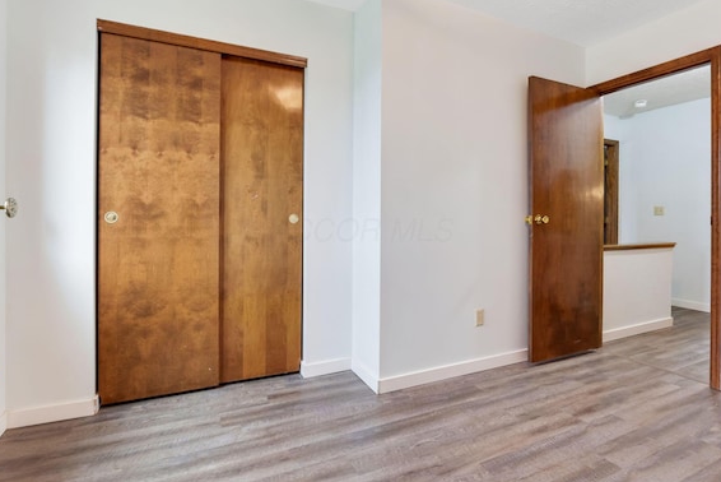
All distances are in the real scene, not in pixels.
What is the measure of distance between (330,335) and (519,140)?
1.96 metres

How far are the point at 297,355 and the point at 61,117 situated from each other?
6.13 feet

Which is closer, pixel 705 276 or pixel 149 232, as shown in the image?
pixel 149 232

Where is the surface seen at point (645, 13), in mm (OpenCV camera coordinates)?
(1958, -1562, 2378)

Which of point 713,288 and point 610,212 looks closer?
point 713,288

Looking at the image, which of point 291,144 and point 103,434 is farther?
point 291,144

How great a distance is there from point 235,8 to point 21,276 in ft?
6.05

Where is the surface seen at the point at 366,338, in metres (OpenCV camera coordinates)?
(0.04, 0.63, 2.37)

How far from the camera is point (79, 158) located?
1.90m

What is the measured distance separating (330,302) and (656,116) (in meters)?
4.98

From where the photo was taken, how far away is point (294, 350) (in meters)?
2.49

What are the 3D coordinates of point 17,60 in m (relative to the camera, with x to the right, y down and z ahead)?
(-1.64, -0.87, 1.77)

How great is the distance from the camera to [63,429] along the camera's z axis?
72.8 inches

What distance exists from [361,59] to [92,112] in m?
1.57

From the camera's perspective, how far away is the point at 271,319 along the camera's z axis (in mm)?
2428

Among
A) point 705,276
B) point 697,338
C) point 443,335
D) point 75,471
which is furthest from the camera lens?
point 705,276

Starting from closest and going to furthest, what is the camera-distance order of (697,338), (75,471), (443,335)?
(75,471)
(443,335)
(697,338)

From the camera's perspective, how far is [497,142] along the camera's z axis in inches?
100

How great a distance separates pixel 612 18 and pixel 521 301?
2114 mm

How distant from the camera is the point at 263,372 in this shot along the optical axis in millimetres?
2432

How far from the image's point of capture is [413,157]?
2249 mm

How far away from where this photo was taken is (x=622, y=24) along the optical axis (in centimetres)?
254

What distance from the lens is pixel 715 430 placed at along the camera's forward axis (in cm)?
177
